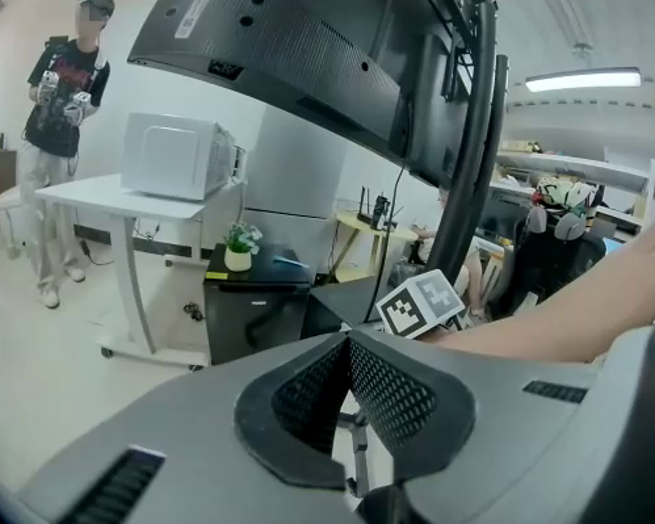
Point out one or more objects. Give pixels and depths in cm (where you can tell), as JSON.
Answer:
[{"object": "white appliance", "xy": [179, 155], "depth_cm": 47.2}, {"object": "white table", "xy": [104, 197]}]

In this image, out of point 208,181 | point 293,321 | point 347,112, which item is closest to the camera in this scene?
point 347,112

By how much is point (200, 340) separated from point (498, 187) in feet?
10.719

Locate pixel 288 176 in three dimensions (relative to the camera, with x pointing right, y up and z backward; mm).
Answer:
(-219, 451, -991)

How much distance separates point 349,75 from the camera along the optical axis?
0.176 m

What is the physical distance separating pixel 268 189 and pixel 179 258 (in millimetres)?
1067

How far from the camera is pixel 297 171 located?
0.997 metres

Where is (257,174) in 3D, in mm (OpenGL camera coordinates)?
(-362, 435, -921)

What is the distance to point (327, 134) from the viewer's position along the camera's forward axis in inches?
37.81

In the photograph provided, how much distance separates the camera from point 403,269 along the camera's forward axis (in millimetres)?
683

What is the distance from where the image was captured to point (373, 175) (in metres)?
1.535

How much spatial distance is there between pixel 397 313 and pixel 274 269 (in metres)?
0.740

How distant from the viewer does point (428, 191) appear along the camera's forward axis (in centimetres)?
174.7

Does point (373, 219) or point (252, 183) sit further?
point (373, 219)

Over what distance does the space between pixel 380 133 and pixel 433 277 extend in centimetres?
22.1

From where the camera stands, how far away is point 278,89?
0.163 meters

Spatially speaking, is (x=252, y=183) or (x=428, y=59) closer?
(x=428, y=59)

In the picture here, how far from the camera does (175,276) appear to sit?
135.1 cm
